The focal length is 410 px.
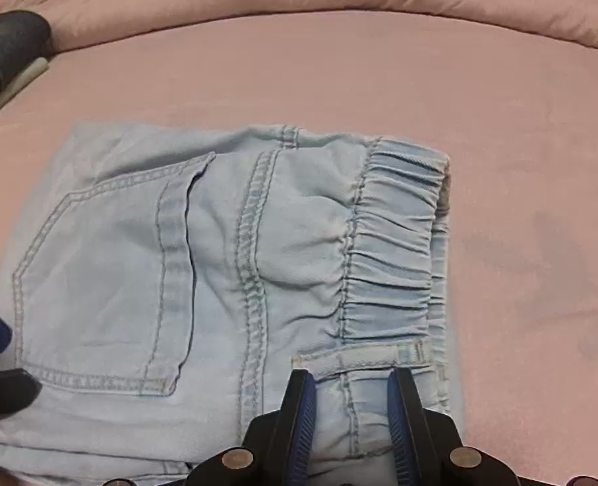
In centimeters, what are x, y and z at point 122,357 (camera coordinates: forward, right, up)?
(13.5, -6.6, -4.0)

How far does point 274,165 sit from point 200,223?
0.04 meters

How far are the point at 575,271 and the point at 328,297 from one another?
0.12 m

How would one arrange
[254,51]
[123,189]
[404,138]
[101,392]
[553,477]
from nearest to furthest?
[553,477], [101,392], [123,189], [404,138], [254,51]

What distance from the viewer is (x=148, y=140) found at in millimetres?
192

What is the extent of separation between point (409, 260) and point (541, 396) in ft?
0.23

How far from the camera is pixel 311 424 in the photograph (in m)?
0.10

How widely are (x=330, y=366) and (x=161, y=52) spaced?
0.44 meters

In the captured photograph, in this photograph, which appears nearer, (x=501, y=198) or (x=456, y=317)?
(x=456, y=317)

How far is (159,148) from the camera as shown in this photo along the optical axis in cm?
18.2

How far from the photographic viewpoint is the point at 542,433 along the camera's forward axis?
0.11m

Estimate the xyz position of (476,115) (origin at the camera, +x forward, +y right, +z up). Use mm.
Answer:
(256, 122, 92)

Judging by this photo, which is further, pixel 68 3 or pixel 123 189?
pixel 68 3

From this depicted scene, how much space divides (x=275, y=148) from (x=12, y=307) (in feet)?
0.48

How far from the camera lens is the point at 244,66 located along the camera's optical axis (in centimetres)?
34.8

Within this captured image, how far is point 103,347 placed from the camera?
139 millimetres

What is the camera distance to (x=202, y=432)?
0.11 meters

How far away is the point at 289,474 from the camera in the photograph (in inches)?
2.76

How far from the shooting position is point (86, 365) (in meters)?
0.14

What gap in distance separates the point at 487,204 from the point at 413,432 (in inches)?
5.67

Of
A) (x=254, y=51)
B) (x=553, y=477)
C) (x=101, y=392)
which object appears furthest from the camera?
(x=254, y=51)

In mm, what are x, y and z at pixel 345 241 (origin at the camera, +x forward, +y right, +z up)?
(131, 15, 0)

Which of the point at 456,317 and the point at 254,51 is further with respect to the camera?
the point at 254,51
